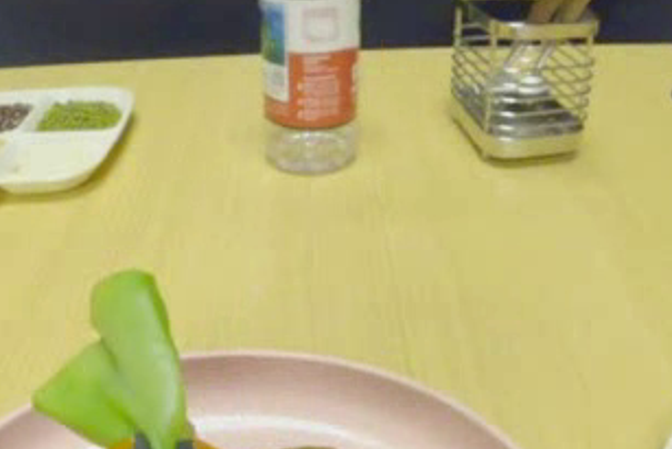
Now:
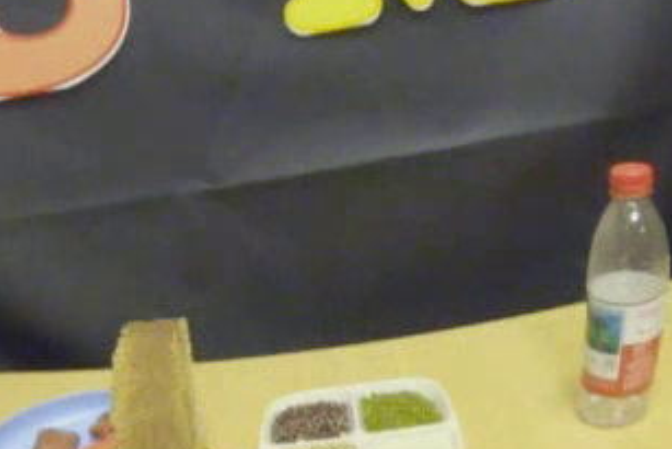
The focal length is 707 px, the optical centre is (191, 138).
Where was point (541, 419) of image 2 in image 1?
[221, 148]
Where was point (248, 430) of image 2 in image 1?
out of view
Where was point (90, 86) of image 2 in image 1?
out of view
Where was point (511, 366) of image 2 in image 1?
[230, 93]
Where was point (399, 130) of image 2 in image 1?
out of view
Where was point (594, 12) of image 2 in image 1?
out of view
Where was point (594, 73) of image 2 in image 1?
out of view
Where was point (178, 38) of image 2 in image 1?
out of view
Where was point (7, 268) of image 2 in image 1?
out of view
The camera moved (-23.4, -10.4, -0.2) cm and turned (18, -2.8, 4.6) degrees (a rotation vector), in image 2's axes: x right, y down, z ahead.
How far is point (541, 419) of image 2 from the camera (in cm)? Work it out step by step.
Same point in image 1: (221, 148)
Lens distortion: too large to triangulate
Depth ≈ 48.2 cm
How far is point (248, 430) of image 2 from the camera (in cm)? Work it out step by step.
Same point in image 1: out of view, so can't triangulate
Depth ≈ 57.0 cm
